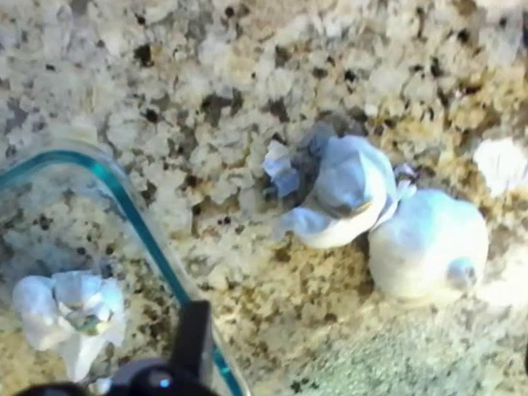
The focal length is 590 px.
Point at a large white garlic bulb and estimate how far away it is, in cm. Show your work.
Location: (351, 199)
Edges: (316, 248), (376, 148)
Size in the image = √((376 - 316)² + (248 - 148)²) = 117 px
Physical size ≈ 5.6 cm
Distance = focal length × physical size / size in the image = 590 × 5.6 / 117 = 28.2 cm
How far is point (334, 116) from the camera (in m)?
0.299
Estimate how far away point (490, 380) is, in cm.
35.0
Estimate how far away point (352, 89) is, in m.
0.295
